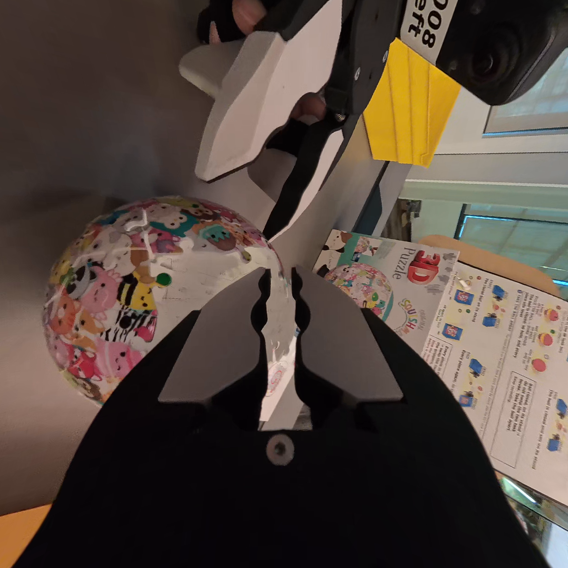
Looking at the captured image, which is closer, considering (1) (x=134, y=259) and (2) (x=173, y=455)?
(2) (x=173, y=455)

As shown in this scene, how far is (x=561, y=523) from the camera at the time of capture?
2572 millimetres

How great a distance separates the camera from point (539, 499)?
301.1 cm

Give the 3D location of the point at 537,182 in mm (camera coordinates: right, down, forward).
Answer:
(2571, -1034, 2418)

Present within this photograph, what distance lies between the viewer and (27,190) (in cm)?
13.0

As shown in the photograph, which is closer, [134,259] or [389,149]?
[134,259]

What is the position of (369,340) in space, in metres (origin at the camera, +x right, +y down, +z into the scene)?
(0.029, 0.019, 0.082)

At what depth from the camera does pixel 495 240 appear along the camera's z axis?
12.763ft

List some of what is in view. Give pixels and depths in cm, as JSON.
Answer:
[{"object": "printed board", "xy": [507, 353], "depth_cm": 37.2}, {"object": "puzzle box", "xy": [384, 285], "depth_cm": 34.4}, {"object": "ball", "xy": [117, 292], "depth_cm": 8.7}]

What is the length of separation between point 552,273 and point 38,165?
5991 mm

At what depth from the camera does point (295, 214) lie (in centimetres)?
16.4

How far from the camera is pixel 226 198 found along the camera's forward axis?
0.232m

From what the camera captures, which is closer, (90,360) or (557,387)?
(90,360)

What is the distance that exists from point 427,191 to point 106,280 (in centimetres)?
386.0

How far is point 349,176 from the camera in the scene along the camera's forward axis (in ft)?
1.380

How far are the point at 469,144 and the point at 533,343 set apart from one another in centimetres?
340.0

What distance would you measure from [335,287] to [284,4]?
107mm

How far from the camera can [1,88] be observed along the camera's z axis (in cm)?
11.4
